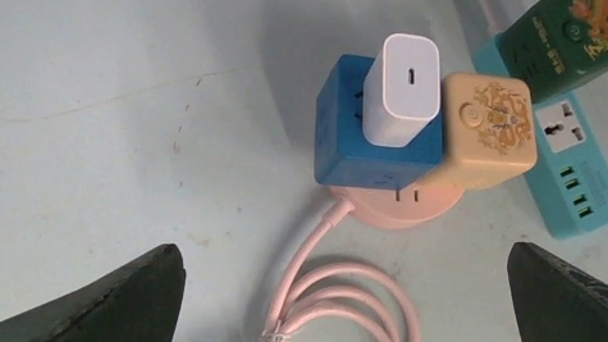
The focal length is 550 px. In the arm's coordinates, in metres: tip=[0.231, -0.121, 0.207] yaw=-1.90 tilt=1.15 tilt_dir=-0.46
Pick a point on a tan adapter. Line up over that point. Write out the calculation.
Tan adapter: pixel (488, 130)
Spot straight below the gripper: (255, 296)
Offset right in the picture ≈ 0.115 m
Offset up in the picture ≈ 0.089 m
Picture right, in the arm's axes = (cos(yaw), sin(yaw)) = (cos(-1.90), sin(-1.90)) = (-0.323, -0.946)
Picture up, in the arm's axes = (-sin(yaw), cos(yaw)) = (0.946, -0.323)
Move = offset right × picture right + offset up × picture up = 0.115 × (-0.323, -0.946) + 0.089 × (0.946, -0.323) = (0.047, -0.138) m
New position = tip + move = (0.231, -0.121) + (0.047, -0.138) = (0.278, -0.259) m
Length of the move = √(0.047² + (-0.138)²) = 0.146 m
Lined up already (within 0.02 m)? 0.146 ≥ 0.02, so no
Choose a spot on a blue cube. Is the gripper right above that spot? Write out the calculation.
Blue cube: pixel (353, 124)
Spot straight below the gripper: (255, 296)
Offset right in the picture ≈ 0.037 m
Offset up in the picture ≈ 0.083 m
Picture right, in the arm's axes = (cos(yaw), sin(yaw)) = (cos(-1.90), sin(-1.90)) = (-0.323, -0.946)
Picture up, in the arm's axes = (-sin(yaw), cos(yaw)) = (0.946, -0.323)
Move = offset right × picture right + offset up × picture up = 0.037 × (-0.323, -0.946) + 0.083 × (0.946, -0.323) = (0.067, -0.062) m
New position = tip + move = (0.231, -0.121) + (0.067, -0.062) = (0.298, -0.183) m
Length of the move = √(0.067² + (-0.062)²) = 0.091 m
Lined up (within 0.02 m)? 0.091 ≥ 0.02, so no
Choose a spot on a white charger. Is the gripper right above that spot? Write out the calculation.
White charger: pixel (407, 91)
Spot straight below the gripper: (255, 296)
Offset right in the picture ≈ 0.050 m
Offset up in the picture ≈ 0.086 m
Picture right, in the arm's axes = (cos(yaw), sin(yaw)) = (cos(-1.90), sin(-1.90)) = (-0.323, -0.946)
Picture up, in the arm's axes = (-sin(yaw), cos(yaw)) = (0.946, -0.323)
Move = offset right × picture right + offset up × picture up = 0.050 × (-0.323, -0.946) + 0.086 × (0.946, -0.323) = (0.065, -0.075) m
New position = tip + move = (0.231, -0.121) + (0.065, -0.075) = (0.296, -0.196) m
Length of the move = √(0.065² + (-0.075)²) = 0.099 m
Lined up (within 0.02 m)? 0.099 ≥ 0.02, so no
